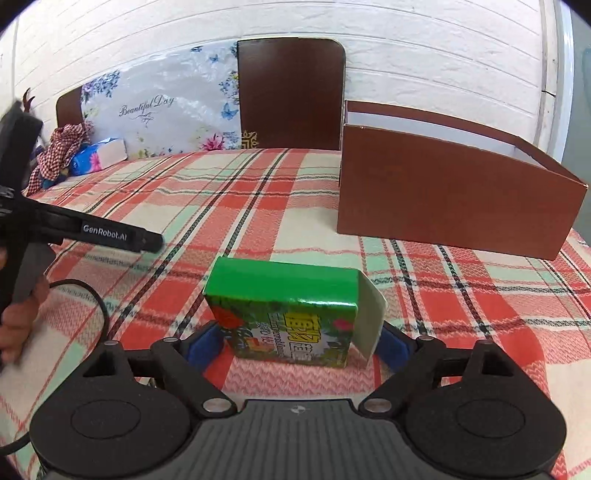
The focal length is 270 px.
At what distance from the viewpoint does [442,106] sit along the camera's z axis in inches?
17.60

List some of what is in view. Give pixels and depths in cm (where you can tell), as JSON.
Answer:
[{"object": "green floral box", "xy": [284, 314], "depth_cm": 10.0}, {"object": "floral plastic bag", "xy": [163, 111], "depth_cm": 49.4}, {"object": "headboard", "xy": [292, 92], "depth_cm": 46.0}, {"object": "brown cardboard box", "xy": [451, 192], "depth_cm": 20.8}, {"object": "red checked cloth", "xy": [59, 148]}, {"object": "plaid bedspread", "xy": [259, 207], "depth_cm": 30.2}]

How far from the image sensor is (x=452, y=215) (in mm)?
222

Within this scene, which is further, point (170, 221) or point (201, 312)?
point (170, 221)

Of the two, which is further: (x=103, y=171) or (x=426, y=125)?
(x=103, y=171)

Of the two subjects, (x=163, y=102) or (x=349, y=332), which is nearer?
(x=349, y=332)

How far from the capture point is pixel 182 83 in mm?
457

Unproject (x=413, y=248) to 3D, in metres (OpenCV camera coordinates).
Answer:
(0.106, -0.010, 0.241)

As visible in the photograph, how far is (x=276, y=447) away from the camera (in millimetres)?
44

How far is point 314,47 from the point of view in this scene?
1.324 feet

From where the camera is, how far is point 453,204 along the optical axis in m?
0.215

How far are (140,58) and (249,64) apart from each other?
0.947 ft

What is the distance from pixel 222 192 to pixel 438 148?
0.261 meters

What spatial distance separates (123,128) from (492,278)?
2.518 feet

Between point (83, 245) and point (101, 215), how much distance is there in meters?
0.080

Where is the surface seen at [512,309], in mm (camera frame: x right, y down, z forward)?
(167, 40, 165)

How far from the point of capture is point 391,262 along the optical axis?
21.8 cm

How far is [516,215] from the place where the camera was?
0.204 m
